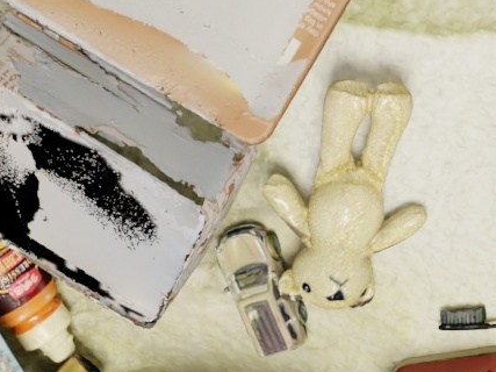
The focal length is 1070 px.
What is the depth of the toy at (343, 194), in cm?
65.2
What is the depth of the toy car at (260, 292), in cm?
70.7
